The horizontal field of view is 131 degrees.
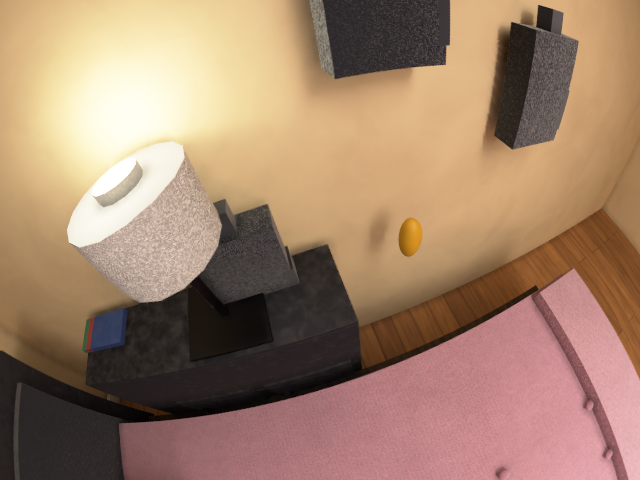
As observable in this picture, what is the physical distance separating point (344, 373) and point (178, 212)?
112.4 centimetres

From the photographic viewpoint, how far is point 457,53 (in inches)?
24.32

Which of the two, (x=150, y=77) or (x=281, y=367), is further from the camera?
(x=281, y=367)

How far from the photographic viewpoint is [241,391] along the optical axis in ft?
3.563

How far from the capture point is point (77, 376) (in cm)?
131.9

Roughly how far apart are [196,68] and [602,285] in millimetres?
3035

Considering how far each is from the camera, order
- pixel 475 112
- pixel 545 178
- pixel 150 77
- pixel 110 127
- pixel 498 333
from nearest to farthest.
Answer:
pixel 150 77 → pixel 110 127 → pixel 475 112 → pixel 498 333 → pixel 545 178

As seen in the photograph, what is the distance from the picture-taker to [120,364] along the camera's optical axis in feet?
2.663

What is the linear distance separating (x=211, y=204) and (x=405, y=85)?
1.987ft

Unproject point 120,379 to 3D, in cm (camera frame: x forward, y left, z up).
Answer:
(77.1, 75.3, -52.6)

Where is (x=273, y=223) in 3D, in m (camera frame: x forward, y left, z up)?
(0.775, 0.131, 0.046)

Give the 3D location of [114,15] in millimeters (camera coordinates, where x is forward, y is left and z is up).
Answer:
(337, 436, 477)

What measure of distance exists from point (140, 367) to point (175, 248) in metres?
0.676

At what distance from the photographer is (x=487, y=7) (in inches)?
19.93

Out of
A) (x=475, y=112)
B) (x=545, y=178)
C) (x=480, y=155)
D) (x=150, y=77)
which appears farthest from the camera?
(x=545, y=178)

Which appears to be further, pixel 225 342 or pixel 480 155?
pixel 480 155

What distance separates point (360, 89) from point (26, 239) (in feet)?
4.010

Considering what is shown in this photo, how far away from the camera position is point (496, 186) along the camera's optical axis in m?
1.122

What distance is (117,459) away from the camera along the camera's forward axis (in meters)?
0.794

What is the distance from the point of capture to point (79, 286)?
0.837m

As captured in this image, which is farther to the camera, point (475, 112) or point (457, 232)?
point (457, 232)

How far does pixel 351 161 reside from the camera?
2.702ft

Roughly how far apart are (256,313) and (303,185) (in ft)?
1.442
